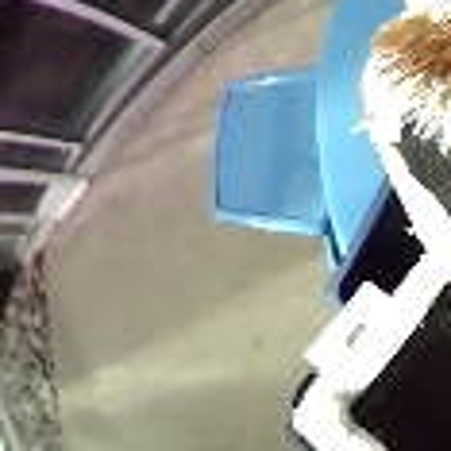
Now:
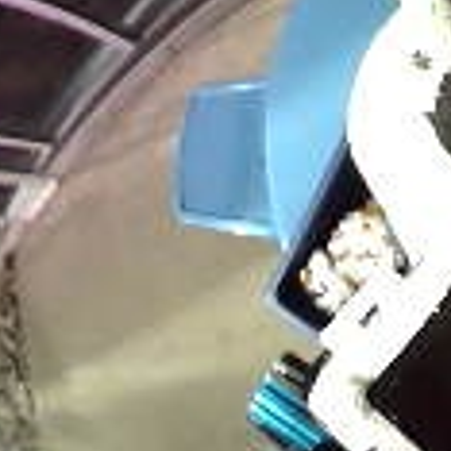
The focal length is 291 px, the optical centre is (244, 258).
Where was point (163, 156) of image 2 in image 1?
[195, 155]
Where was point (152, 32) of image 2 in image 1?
[182, 31]
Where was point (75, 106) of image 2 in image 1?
[105, 105]
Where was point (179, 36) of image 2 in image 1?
[209, 35]
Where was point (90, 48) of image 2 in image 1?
[121, 47]
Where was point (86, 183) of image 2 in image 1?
[117, 182]
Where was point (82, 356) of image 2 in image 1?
[110, 356]
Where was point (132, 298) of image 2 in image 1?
[163, 299]
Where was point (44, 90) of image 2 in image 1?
[74, 90]
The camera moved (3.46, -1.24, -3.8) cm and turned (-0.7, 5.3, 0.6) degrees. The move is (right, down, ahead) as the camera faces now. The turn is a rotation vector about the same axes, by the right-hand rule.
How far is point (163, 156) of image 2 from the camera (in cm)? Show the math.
Match in image 1: (195, 155)
Lens distortion: too large to triangulate
Estimated depth ≈ 161.3 cm
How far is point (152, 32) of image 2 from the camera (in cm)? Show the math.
Match in image 1: (182, 31)
Lens distortion: too large to triangulate
Estimated depth ≈ 129.2 cm
